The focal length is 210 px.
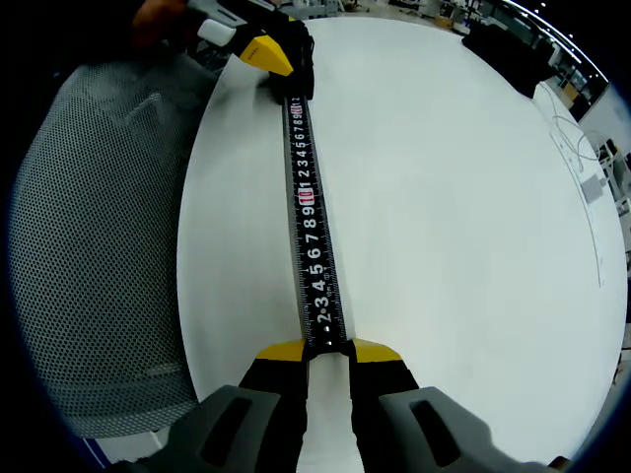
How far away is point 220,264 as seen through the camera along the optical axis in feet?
0.467

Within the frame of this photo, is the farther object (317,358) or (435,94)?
(435,94)

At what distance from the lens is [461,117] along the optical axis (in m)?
0.168

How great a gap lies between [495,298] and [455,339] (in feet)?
0.160

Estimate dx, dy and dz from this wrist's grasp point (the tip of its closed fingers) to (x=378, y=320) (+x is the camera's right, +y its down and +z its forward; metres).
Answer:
(0.031, -0.011, 0.000)

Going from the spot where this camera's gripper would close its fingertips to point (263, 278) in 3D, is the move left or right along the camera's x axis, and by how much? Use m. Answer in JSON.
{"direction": "left", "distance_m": 0.045}

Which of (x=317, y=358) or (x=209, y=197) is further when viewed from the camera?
(x=209, y=197)

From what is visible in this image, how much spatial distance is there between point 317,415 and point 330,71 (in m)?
0.346

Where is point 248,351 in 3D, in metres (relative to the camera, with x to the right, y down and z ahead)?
(-0.052, 0.076, 0.125)

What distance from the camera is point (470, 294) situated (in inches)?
4.88

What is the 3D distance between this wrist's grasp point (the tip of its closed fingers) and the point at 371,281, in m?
0.046

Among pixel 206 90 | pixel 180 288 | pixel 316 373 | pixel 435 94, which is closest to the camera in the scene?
pixel 316 373

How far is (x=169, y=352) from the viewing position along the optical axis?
0.125 m

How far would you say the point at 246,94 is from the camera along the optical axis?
19.6cm

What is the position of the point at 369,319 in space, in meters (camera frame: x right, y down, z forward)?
(0.029, 0.050, 0.126)

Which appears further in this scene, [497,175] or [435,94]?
[435,94]

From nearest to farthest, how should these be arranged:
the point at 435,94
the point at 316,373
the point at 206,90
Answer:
1. the point at 316,373
2. the point at 435,94
3. the point at 206,90

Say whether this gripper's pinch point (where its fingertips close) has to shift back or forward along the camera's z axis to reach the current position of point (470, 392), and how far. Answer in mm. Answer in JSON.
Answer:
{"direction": "back", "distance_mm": 23}

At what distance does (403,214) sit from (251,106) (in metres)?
0.193

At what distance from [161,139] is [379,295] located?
0.263 meters

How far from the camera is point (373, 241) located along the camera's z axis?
0.139m

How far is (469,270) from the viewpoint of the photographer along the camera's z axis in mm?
128

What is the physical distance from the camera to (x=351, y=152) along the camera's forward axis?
0.523 ft

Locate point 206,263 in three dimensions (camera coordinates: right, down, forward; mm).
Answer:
(-90, 16, 143)

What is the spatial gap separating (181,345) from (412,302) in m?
0.189

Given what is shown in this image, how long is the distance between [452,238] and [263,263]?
0.453ft

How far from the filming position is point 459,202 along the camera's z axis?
5.61 inches
